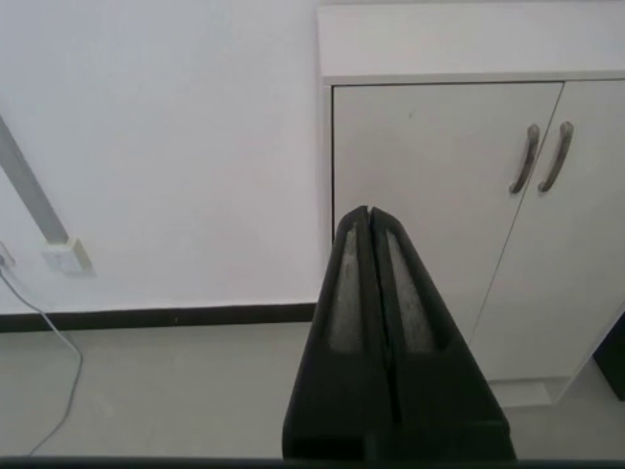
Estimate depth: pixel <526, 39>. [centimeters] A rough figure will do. Looks like 43 cm.
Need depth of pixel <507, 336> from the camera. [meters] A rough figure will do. It's roughly 0.65 m from the lens.
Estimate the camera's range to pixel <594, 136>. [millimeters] Estimated at 417 mm.
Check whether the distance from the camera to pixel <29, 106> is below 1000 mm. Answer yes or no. yes
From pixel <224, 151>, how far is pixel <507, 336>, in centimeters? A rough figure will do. roughly 54 cm
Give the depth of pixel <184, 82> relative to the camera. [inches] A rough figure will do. About 25 in from the camera.
